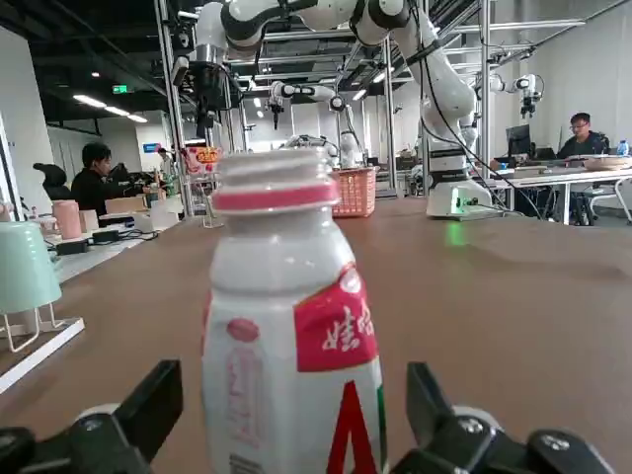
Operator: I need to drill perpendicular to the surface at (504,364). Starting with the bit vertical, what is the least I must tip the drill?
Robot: 0°
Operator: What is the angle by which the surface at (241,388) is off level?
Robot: 84°
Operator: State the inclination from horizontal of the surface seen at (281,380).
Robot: 84°
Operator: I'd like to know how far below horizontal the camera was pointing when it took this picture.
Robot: 10°
